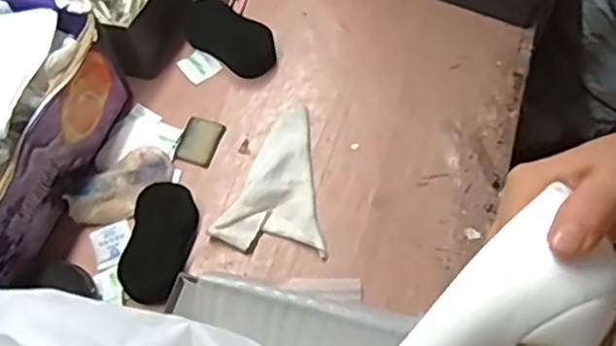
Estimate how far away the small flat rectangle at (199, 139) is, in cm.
78.5
